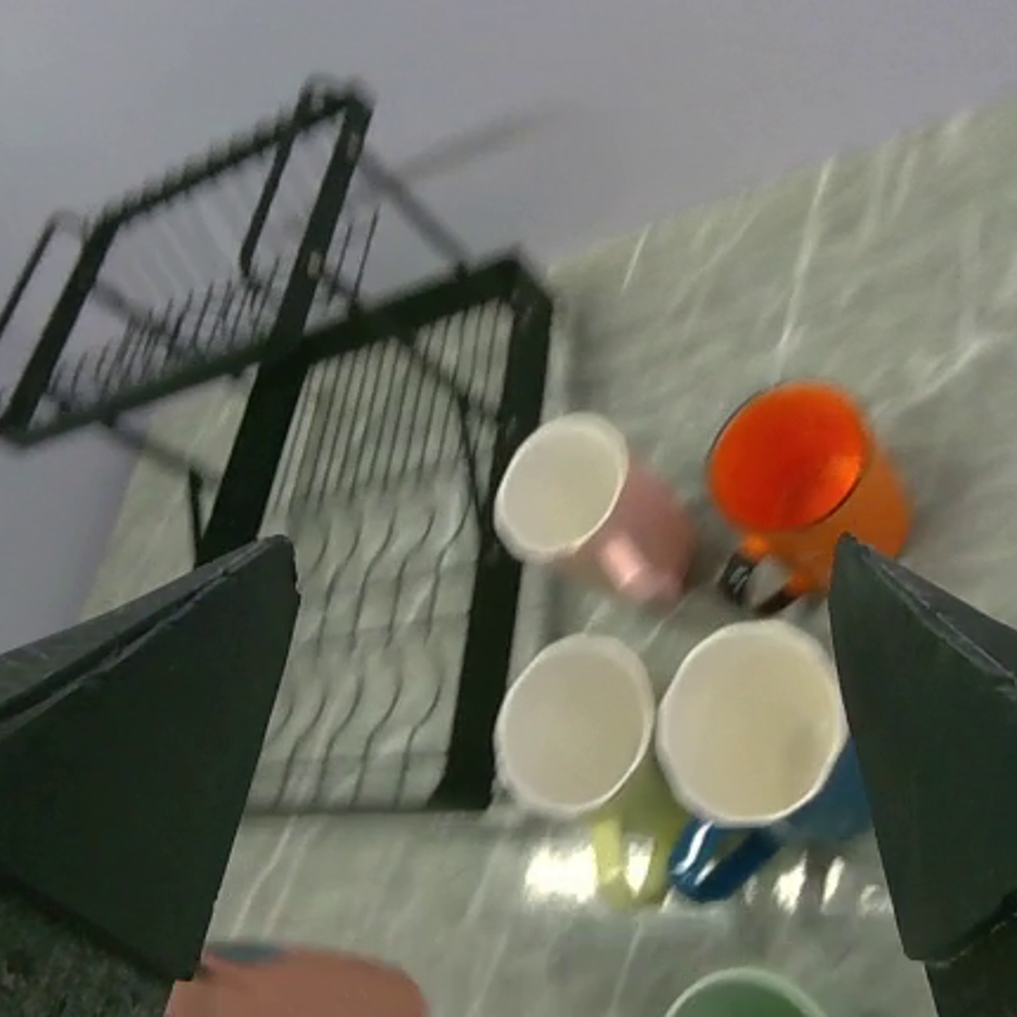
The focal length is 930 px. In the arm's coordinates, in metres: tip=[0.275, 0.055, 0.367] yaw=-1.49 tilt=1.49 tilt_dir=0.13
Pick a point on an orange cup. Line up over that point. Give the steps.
Orange cup: pixel (800, 474)
Going straight down, the gripper lands at: (1015, 889)
Error right in the picture ≈ -0.060 m
Error up in the picture ≈ 0.219 m
Picture right, in the arm's axes = (cos(yaw), sin(yaw)) = (cos(-1.49), sin(-1.49)) = (0.081, -0.997)
Picture up, in the arm's axes = (-sin(yaw), cos(yaw)) = (0.997, 0.081)
Move = error right · picture right + error up · picture up = -0.060 · (0.081, -0.997) + 0.219 · (0.997, 0.081) = (0.213, 0.078) m
Goal = tip + move = (0.275, 0.055) + (0.213, 0.078) = (0.488, 0.133) m
Distance to move = √(0.213² + 0.078²) = 0.227 m
Lined up before the move (within 0.02 m)? 0.227 ≥ 0.02, so no
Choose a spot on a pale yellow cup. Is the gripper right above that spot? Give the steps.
Pale yellow cup: pixel (575, 727)
Going straight down, the gripper lands at: (1015, 889)
Error right in the picture ≈ -0.163 m
Error up in the picture ≈ 0.070 m
Picture right, in the arm's axes = (cos(yaw), sin(yaw)) = (cos(-1.49), sin(-1.49)) = (0.081, -0.997)
Picture up, in the arm's axes = (-sin(yaw), cos(yaw)) = (0.997, 0.081)
Move = error right · picture right + error up · picture up = -0.163 · (0.081, -0.997) + 0.070 · (0.997, 0.081) = (0.057, 0.168) m
Goal = tip + move = (0.275, 0.055) + (0.057, 0.168) = (0.332, 0.223) m
Distance to move = √(0.057² + 0.168²) = 0.177 m
Lined up (within 0.02 m)? 0.177 ≥ 0.02, so no
